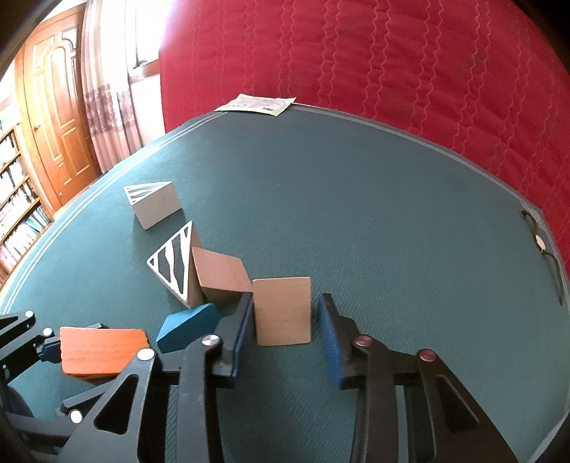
Comparing the spot at pixel (448,317) with the blue wedge at (189,326), the object at greater depth is the spot at pixel (448,317).
The vector from the tan block at (283,310) to the blue wedge at (189,326) has a length of 5.0 cm.
The camera sees the tan block at (283,310) at a depth of 11.5 cm.
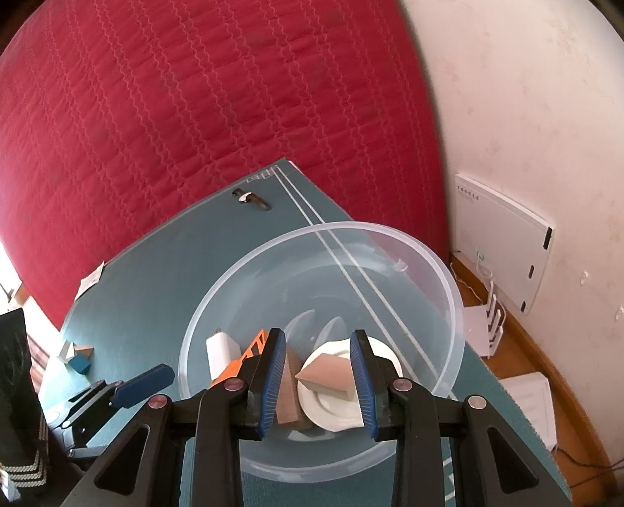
Comparing the white charger at (217,352) with the spot at pixel (147,133), the object at greater depth is the spot at pixel (147,133).
The vector from the white disc at (320,407) to the brown block at (287,394) has a length of 2.2 cm.
The camera sees the wristwatch at (251,199) at a depth of 45.3 cm.
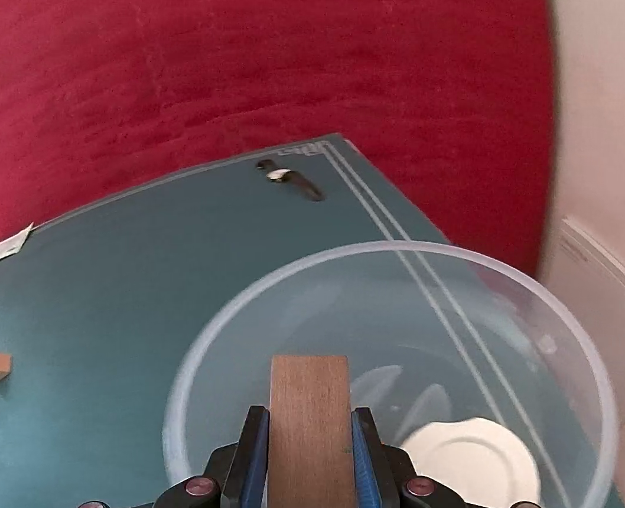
Comparing the spot at pixel (553,252) with the brown wooden block at (308,435), the object at greater depth is the spot at pixel (553,252).
The vector from the brown wooden block at (308,435) to the spot at pixel (111,320) has a length of 25.4 cm.
The camera sees the spot at pixel (452,124) at a depth of 65.2 cm.
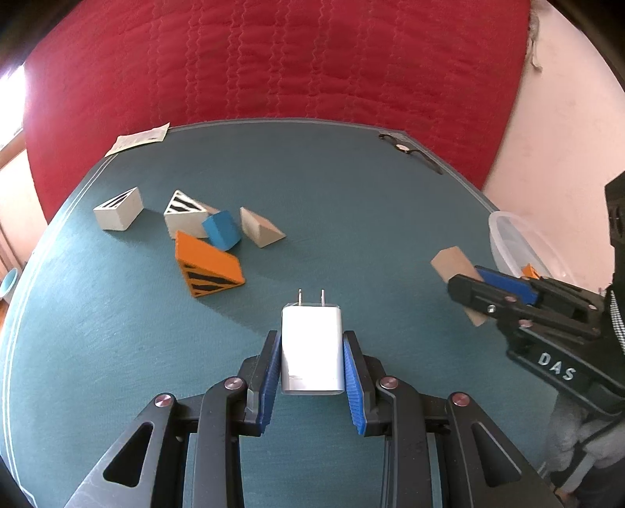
Comparing the tan wedge at (260,232) with the teal table at (352,203), the object at greater depth is the teal table.
The vector from the spot at pixel (255,247) to the blue block at (221,230) has a length of 3.6 cm.
The camera sees the orange striped wedge at (207,265) at a depth of 15.2 cm.
